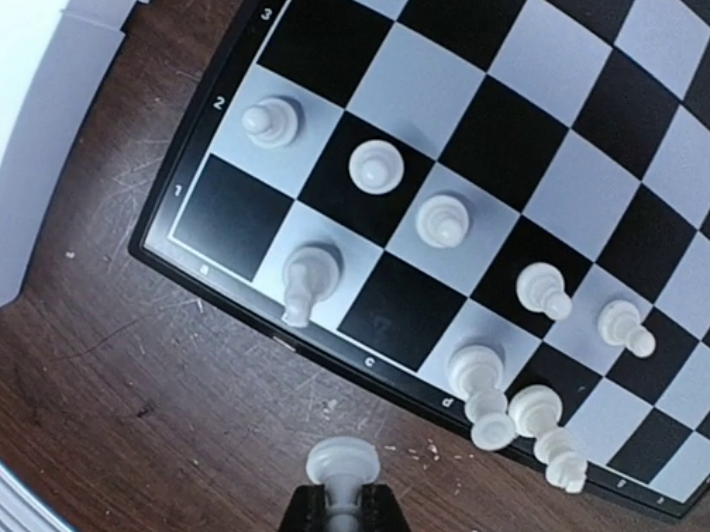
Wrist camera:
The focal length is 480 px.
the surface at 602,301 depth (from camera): 15 centimetres.
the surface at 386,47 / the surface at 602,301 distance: 11 centimetres.
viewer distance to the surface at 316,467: 9 centimetres.
